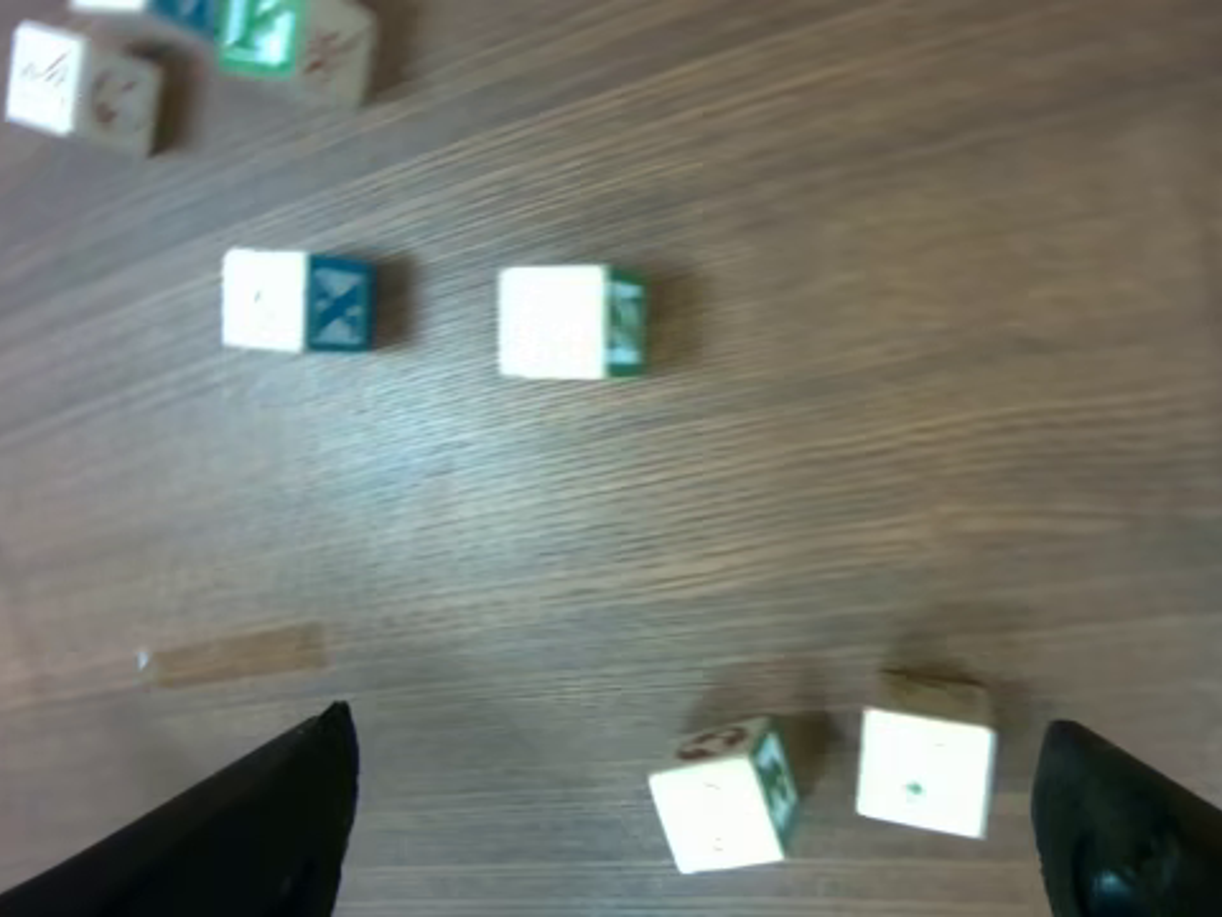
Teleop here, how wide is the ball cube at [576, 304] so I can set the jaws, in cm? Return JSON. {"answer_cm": 4.0}
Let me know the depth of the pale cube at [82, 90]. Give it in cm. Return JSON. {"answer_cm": 26.3}
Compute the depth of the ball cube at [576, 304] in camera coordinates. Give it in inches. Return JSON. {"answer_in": 8.6}
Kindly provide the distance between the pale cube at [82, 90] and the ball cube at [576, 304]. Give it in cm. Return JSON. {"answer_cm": 18.9}
